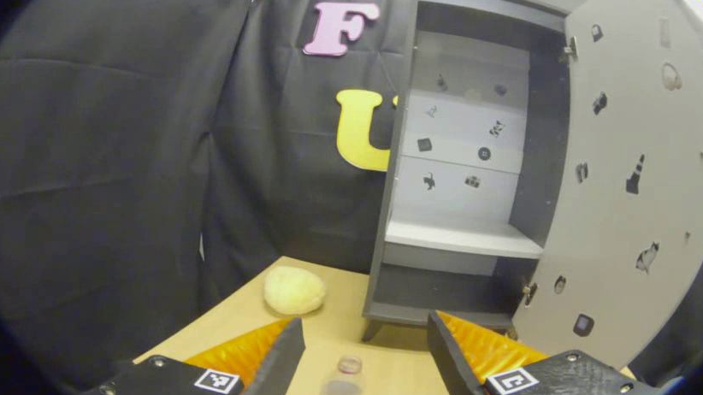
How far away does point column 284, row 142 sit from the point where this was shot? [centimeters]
97.8 cm, roughly.
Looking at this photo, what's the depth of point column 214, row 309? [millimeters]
Point column 214, row 309 sits about 650 mm away.
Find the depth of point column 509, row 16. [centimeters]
Approximately 42.7 cm.
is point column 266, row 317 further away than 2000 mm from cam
No.
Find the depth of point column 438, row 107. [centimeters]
It's 72.8 cm away.
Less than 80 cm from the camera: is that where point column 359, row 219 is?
No.
